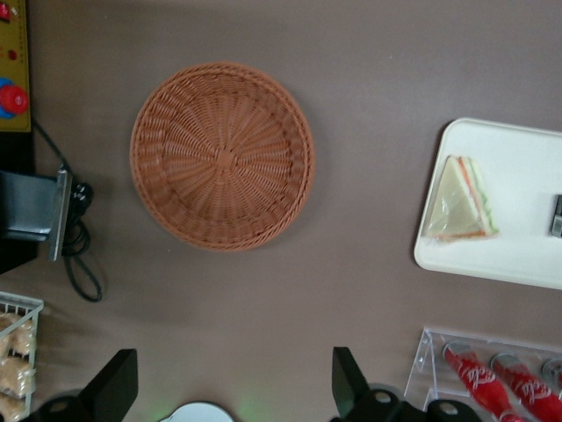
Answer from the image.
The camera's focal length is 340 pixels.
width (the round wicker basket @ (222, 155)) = 29.0 centimetres.
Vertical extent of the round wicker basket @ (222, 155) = 6.0 centimetres.
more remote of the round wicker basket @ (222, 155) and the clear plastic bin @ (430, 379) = The clear plastic bin.
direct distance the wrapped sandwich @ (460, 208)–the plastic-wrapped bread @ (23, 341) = 80.9 centimetres.
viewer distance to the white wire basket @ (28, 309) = 64.4 centimetres.
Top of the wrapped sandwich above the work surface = 10.8 centimetres.
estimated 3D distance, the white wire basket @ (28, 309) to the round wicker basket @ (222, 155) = 47.9 centimetres.
